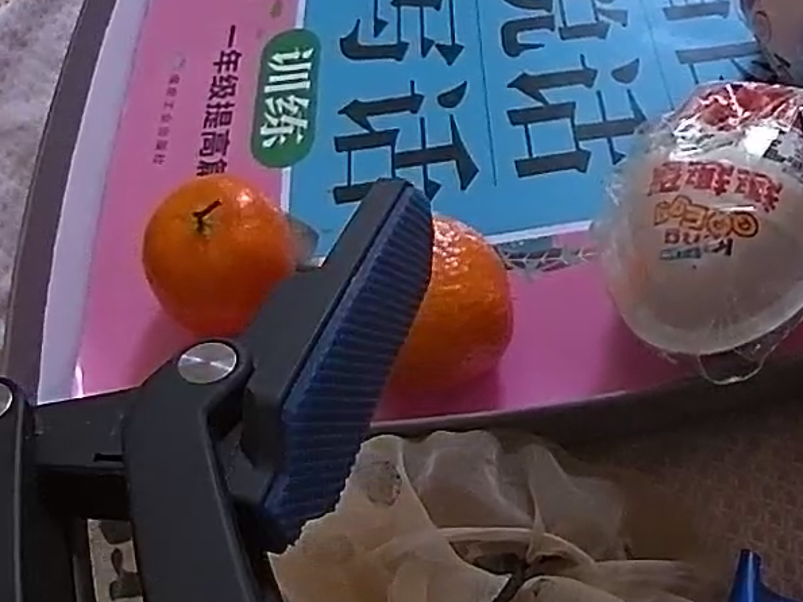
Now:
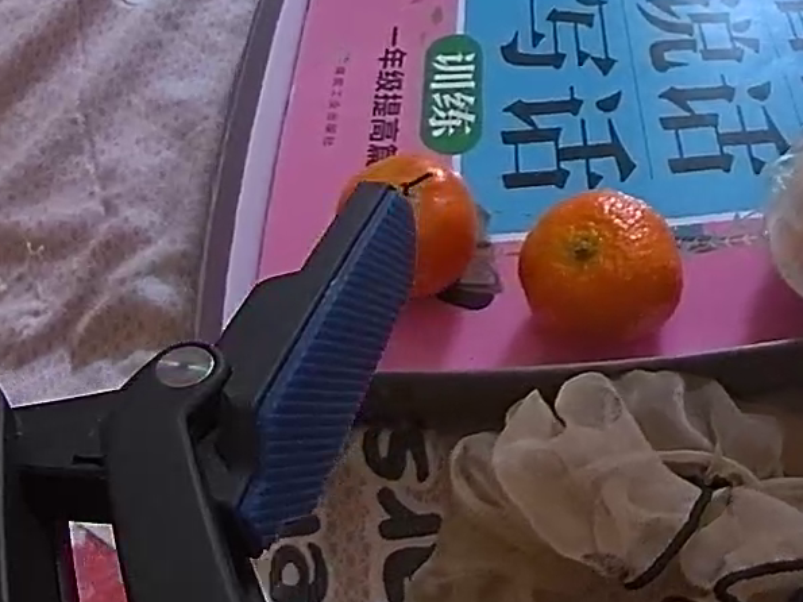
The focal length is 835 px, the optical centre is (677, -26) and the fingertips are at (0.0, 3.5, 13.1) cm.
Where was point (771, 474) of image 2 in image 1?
[607, 553]
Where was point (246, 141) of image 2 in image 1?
[65, 165]
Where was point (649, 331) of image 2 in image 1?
[476, 374]
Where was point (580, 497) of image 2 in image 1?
[370, 583]
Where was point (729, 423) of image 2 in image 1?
[552, 493]
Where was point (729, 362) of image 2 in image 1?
[565, 414]
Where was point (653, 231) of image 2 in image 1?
[467, 258]
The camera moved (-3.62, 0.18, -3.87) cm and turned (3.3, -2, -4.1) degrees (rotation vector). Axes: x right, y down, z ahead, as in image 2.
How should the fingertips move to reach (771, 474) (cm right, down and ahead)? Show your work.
Match in image 1: (607, 553)
Lens distortion: too large to triangulate
Depth by eye ≈ 15.7 cm
Right of the camera ≈ 2.0 cm
Down from the camera ≈ 10.8 cm
From the fingertips = (right, down, depth) - fingertips = (2.0, 10.8, 15.7) - (0.0, 3.5, 13.1) = (2.0, 7.3, 2.6) cm
Would closing now pinch that exact spot? no
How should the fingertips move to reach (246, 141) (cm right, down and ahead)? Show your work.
Match in image 1: (65, 165)
Lens distortion: too large to triangulate
Depth by eye ≈ 21.6 cm
Right of the camera ≈ -12.5 cm
Down from the camera ≈ 4.8 cm
From the fingertips = (right, down, depth) - fingertips = (-12.5, 4.8, 21.6) - (0.0, 3.5, 13.1) = (-12.5, 1.3, 8.5) cm
Would closing now pinch that exact spot? no
